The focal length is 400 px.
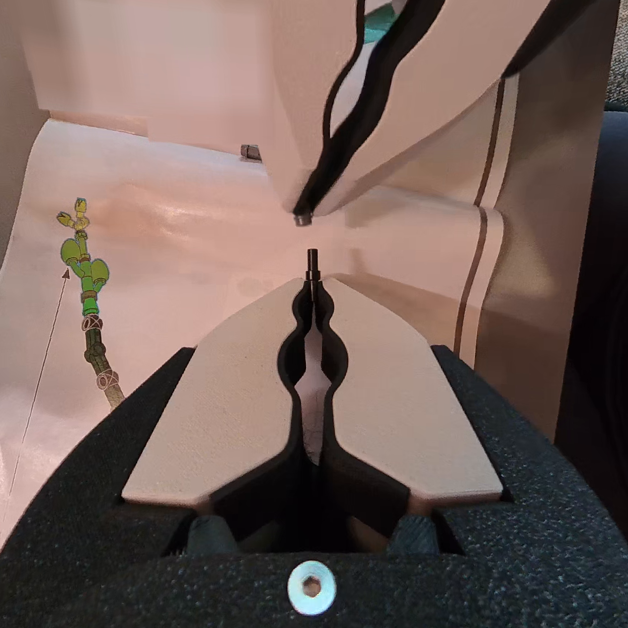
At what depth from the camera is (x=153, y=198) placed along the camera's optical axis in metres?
0.152

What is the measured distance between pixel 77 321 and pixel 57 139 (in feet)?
0.238

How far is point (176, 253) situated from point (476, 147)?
12.1 cm

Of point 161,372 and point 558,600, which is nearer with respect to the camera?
point 558,600

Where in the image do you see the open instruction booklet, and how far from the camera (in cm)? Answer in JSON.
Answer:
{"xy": [155, 246], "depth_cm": 15.0}

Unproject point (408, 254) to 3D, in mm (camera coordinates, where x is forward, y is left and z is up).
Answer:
(148, -35, 22)

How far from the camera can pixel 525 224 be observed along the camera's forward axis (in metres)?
0.150

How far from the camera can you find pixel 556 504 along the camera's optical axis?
2.49 inches

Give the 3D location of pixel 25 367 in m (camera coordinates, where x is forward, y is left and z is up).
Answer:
(0.145, 0.106, -0.019)

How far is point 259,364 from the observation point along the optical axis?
0.091 m

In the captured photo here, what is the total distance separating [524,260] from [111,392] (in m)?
0.158

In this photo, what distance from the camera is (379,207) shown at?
0.493 feet

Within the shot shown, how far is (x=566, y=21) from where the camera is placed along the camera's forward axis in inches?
3.31

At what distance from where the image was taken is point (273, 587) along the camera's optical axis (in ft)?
0.165

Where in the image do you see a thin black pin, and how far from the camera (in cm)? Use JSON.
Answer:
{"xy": [311, 264], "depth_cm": 13.3}

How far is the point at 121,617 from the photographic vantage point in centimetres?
4.8

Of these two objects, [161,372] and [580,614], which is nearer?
[580,614]

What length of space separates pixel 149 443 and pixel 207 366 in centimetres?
2.2
